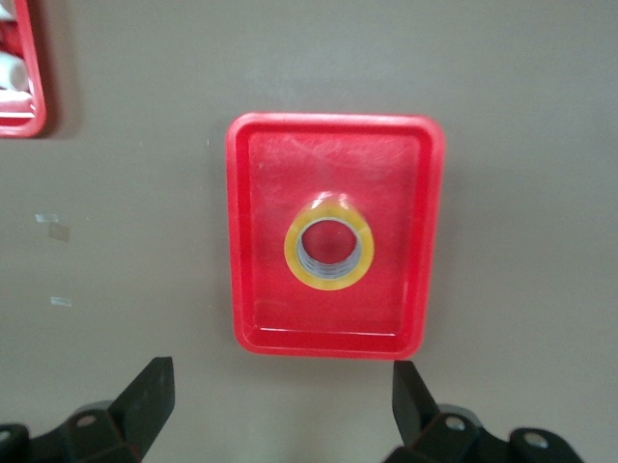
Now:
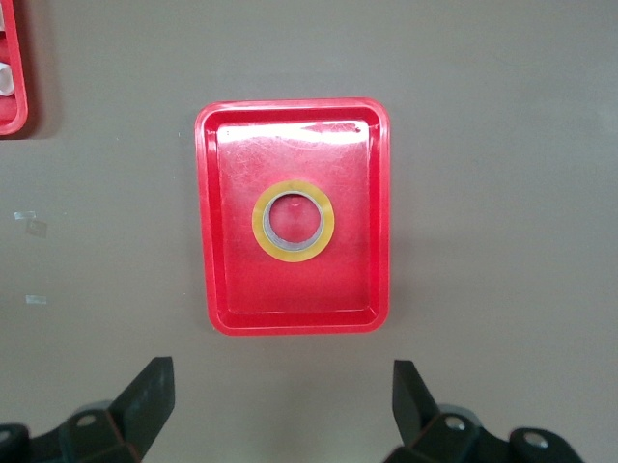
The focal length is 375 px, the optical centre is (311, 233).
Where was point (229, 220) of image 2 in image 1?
[258, 236]
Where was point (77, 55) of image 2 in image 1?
[97, 48]
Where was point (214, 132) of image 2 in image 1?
[247, 143]
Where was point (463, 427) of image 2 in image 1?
on the gripper
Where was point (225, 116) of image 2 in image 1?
[259, 126]
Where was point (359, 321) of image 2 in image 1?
[390, 350]
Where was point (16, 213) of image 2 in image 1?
[38, 216]
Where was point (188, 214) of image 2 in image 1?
[216, 228]
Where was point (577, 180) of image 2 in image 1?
out of view
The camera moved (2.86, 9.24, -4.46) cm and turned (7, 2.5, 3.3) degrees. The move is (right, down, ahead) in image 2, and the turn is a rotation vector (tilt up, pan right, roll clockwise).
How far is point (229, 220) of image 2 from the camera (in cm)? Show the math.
Same point in image 1: (258, 236)
Lens distortion: small
Corrected for the turn = (258, 236) rotated by (-7, -2.5, -3.3) degrees = (242, 286)
Parallax in y = 286 - 220 = 66 px
Pixels from centre = 286 - 233 = 53 px
Depth = (focal length × move down - pixels from centre × move ahead) / parallax = (375 × 9.24 - 53 × (-4.46)) / 66 = (3465 - (-236.38)) / 66 = 3701.38 / 66 = 56.1 cm
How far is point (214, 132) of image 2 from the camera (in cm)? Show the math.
Same point in image 1: (247, 143)
Lens distortion: small
Corrected for the turn = (247, 143) rotated by (-7, -2.5, -3.3) degrees = (228, 194)
Parallax in y = 194 - 132 = 62 px
Pixels from centre = 194 - 233 = -39 px
Depth = (focal length × move down - pixels from centre × move ahead) / parallax = (375 × 9.24 - (-39) × (-4.46)) / 62 = (3465 - 173.94) / 62 = 3291.06 / 62 = 53.1 cm
